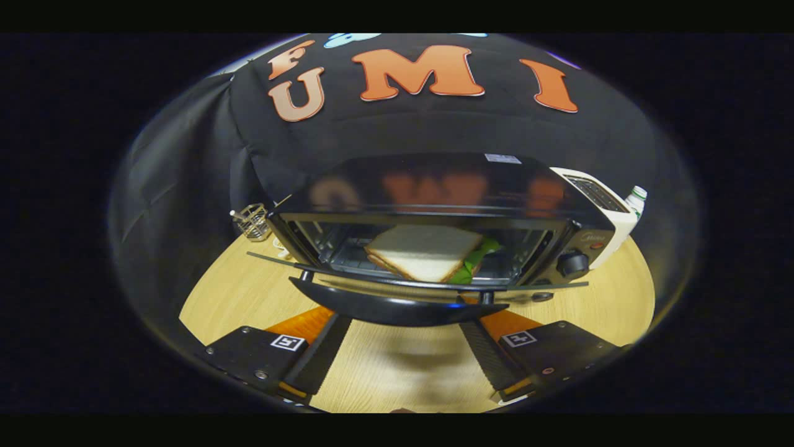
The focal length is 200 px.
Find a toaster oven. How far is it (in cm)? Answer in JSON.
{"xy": [446, 211], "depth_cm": 16.4}
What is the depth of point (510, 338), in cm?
7.4
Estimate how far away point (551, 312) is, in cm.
22.8
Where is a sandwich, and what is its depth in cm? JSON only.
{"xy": [422, 251], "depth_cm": 25.6}
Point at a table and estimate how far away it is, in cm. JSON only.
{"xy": [236, 292], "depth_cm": 36.7}
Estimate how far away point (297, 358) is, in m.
0.06
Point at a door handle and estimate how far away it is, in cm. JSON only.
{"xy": [397, 308], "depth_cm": 9.0}
